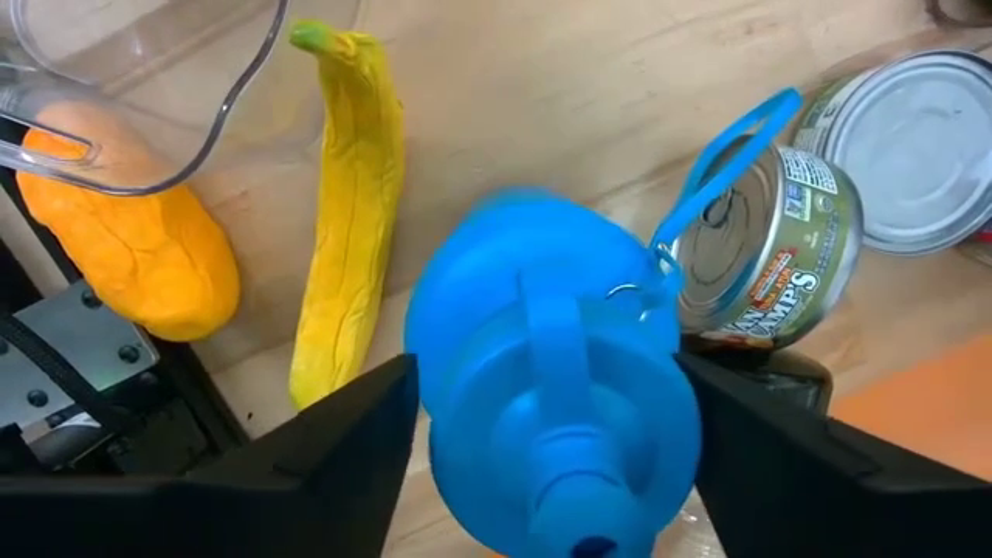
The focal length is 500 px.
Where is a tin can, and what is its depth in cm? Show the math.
Location: (766, 253)
Edges: (690, 336), (848, 178)
Span in the image = sqrt((848 - 690)**2 + (336 - 178)**2) = 223 px
Real span ~ 8.2 cm
Distance from the camera = focal length * real span / span in the image = 500 * 8.2 / 223 = 18.4 cm
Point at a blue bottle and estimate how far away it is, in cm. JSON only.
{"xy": [543, 324], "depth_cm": 7.5}
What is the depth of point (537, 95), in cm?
23.8
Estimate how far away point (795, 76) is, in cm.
23.6
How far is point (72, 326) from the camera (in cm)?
23.7
